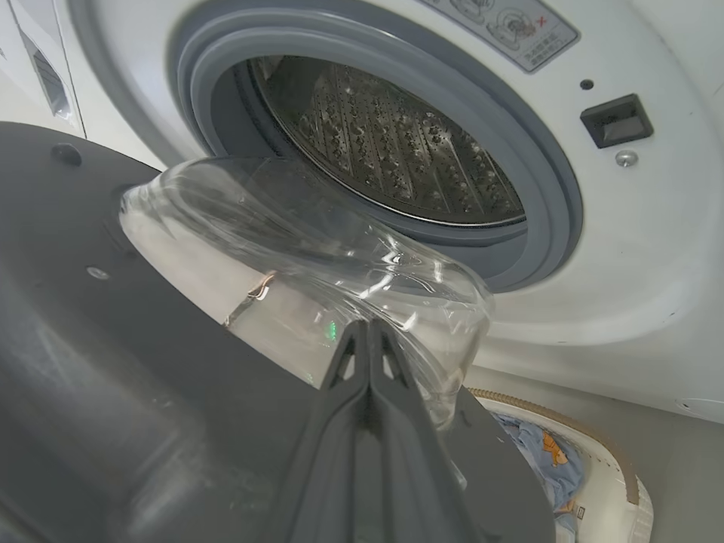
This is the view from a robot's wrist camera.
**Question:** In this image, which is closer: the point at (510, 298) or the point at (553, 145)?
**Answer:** Should be the point at (553, 145).

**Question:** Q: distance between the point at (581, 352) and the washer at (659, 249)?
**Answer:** Close to 20.2 cm.

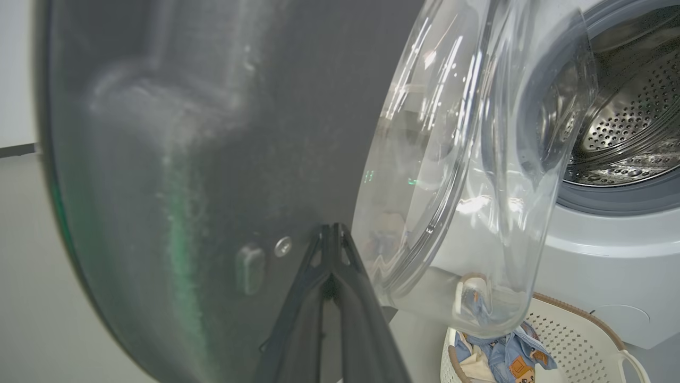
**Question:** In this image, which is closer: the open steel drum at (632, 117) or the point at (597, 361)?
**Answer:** Should be the point at (597, 361).

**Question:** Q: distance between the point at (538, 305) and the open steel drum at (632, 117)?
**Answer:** Close to 45.4 cm.

